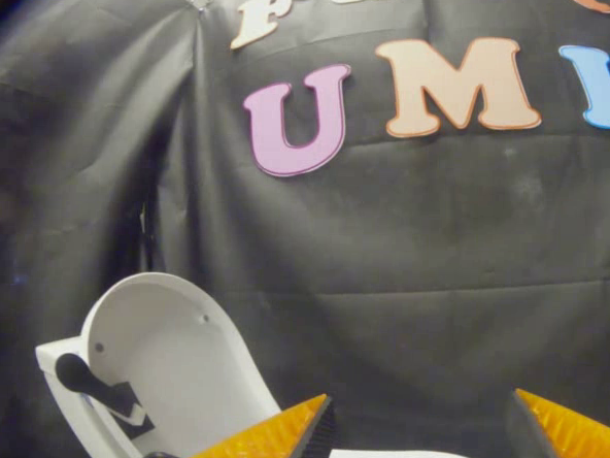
More than 1.3 m between the camera and the spot at (579, 281)?
Answer:
no
What is the true 3D distance from the spot at (147, 201) to the spot at (348, 316) in m?
Answer:
0.643
Compute the depth of the spot at (348, 316) in camera coordinates. Use m.
Answer:
0.744
From the camera's point of view, is the spot at (147, 201) more than 2 m away?
Answer:
no
Give me the range from the camera to the spot at (199, 232). Use m.
Answer:
0.931
